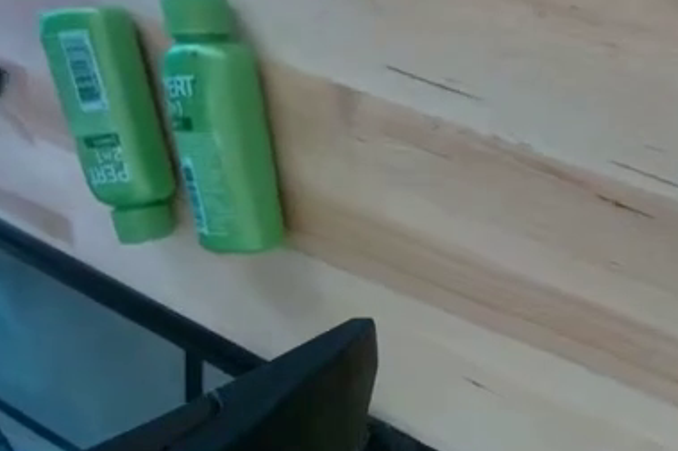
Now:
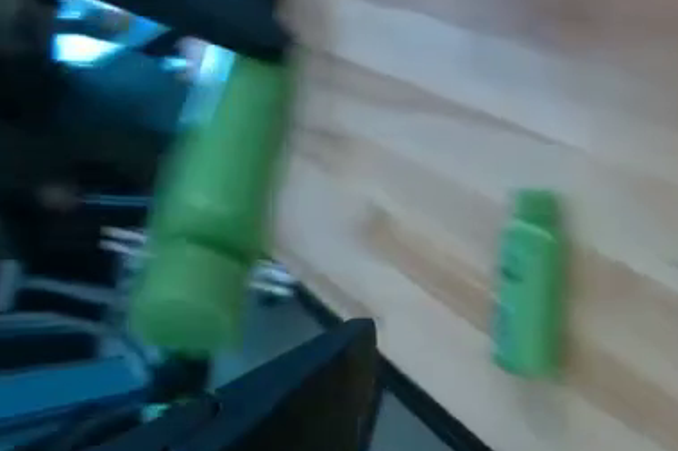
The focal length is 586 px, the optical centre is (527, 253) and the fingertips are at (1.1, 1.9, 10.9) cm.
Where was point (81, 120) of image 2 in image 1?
out of view
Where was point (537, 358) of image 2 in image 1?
[265, 231]
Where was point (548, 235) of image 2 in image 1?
[227, 56]
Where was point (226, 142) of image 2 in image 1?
out of view
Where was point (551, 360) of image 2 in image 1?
[283, 229]
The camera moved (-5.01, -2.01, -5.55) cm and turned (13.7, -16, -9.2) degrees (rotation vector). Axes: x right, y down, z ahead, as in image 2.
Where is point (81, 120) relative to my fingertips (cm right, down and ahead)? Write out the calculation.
In image 1: out of view, so can't triangulate
Depth by eye ≈ 16.0 cm
Right of the camera ≈ -12.4 cm
Down from the camera ≈ -3.7 cm
From the fingertips = (right, down, depth) - fingertips = (-12.4, -3.7, 16.0) - (1.1, 1.9, 10.9) = (-13.5, -5.6, 5.1) cm
Between the fingers? no
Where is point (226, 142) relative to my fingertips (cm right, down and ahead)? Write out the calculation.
In image 1: out of view, so can't triangulate
Depth by eye ≈ 13.9 cm
Right of the camera = (x - centre x) · depth / focal length = (226 - 527) · 13.9 / 586 = -7.1 cm
Down from the camera = (y - centre y) · depth / focal length = (142 - 253) · 13.9 / 586 = -2.6 cm
From the fingertips = (right, down, depth) - fingertips = (-7.1, -2.6, 13.9) - (1.1, 1.9, 10.9) = (-8.2, -4.5, 3.0) cm
Between the fingers? no
